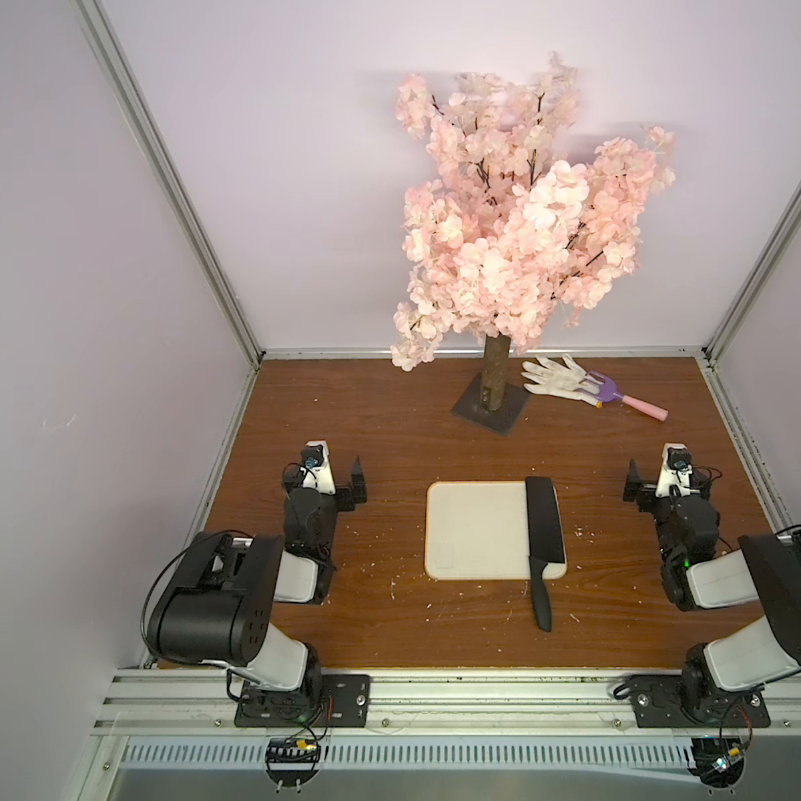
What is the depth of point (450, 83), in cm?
78.4
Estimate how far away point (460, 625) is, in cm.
82.6
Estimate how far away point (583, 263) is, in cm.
77.2
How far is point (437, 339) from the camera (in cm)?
77.7
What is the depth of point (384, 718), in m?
0.74
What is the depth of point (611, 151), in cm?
75.1
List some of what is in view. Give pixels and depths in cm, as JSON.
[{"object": "pink cherry blossom tree", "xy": [506, 235], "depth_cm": 61.7}, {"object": "white work glove", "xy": [543, 374], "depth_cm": 118.7}, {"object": "purple pink garden rake", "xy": [609, 392], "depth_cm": 113.6}]
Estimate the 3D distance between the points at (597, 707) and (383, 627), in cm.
36.3
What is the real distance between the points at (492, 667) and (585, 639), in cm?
16.3
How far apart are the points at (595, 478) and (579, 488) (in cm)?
4.7
